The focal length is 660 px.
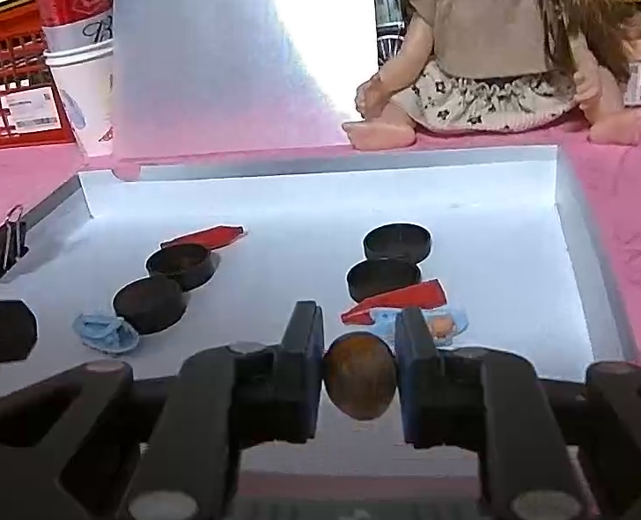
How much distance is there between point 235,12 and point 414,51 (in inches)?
5.92

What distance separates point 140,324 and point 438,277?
5.45 inches

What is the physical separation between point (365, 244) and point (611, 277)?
0.133 meters

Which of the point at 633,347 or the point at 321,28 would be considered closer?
the point at 633,347

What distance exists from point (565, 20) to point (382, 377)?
1.295ft

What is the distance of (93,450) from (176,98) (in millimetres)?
479

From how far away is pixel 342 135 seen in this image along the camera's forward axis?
0.500 metres

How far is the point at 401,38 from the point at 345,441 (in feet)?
1.234

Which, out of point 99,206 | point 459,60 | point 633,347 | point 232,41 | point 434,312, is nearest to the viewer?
point 633,347

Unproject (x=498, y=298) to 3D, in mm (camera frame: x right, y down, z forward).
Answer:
(77, 18, 279)

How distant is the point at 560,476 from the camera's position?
0.210 ft

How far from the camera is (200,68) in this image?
513mm

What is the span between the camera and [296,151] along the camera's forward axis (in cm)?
49.6

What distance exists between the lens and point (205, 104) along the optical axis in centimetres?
51.6

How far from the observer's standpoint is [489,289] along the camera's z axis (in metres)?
0.287

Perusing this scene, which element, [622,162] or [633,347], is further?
[622,162]

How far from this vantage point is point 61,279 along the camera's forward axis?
1.136ft

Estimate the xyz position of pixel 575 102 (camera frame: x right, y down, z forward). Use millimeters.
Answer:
(184, -111, 439)

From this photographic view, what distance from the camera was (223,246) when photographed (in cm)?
35.7

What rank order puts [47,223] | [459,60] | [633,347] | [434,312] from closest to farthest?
[633,347], [434,312], [47,223], [459,60]

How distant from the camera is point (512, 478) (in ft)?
0.211

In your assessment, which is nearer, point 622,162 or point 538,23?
point 622,162

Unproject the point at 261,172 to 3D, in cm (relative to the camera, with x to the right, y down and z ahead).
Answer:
(-3.5, -5.1, 38.1)
